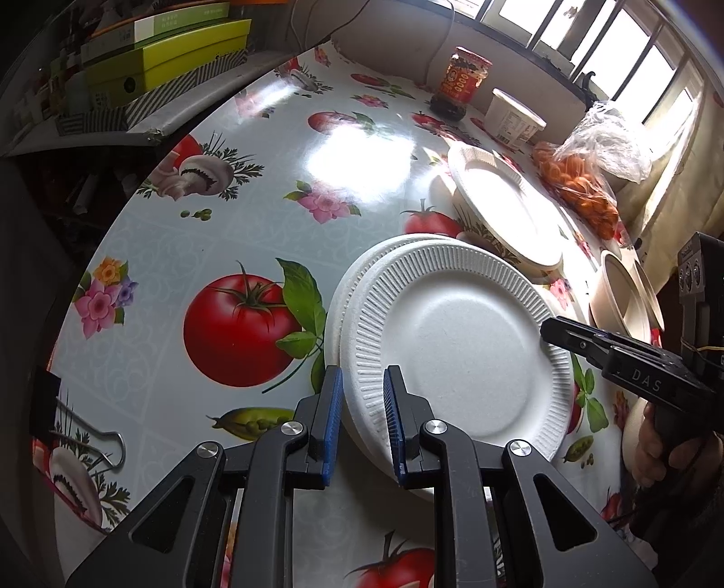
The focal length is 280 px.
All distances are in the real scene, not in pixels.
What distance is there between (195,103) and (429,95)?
43.8cm

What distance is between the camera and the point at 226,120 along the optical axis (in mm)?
214

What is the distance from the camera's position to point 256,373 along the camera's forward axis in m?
0.136

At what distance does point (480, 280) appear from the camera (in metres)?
0.192

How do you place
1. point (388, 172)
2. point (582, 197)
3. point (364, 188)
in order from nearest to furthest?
point (364, 188) < point (388, 172) < point (582, 197)

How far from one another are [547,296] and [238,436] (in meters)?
0.278

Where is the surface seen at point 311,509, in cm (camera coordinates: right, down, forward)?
(-2.5, 10.3, 11.0)

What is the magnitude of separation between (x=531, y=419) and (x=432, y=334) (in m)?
0.099

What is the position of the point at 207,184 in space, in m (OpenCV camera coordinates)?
(-0.122, -0.095, 0.183)

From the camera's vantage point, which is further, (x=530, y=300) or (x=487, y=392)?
(x=530, y=300)

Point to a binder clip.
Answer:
[109, 448]

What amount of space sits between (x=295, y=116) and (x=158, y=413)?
0.312 metres

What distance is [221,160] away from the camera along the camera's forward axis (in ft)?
0.652

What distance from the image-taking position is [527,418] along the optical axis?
0.158m

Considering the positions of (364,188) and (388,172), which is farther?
(388,172)

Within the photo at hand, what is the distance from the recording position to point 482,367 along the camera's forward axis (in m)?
0.171

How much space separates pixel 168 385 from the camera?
0.387 feet

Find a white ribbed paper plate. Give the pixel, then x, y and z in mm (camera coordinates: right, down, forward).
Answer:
(453, 335), at (60, 21, 174)

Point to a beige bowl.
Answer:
[625,294]

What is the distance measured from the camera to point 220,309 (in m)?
0.146
